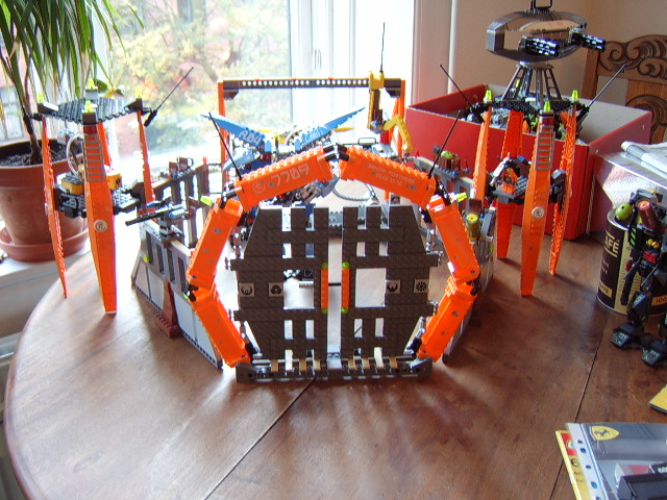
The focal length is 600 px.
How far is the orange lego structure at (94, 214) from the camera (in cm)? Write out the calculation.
Edge pixels: (86, 90), (115, 313)
Physical size ≈ 30.5 cm
Apparent size = √((115 − 86)² + (313 − 90)²) = 225 px
Depth = focal length × physical size ÷ apparent size = 600 × 30.5 ÷ 225 = 81.3 cm
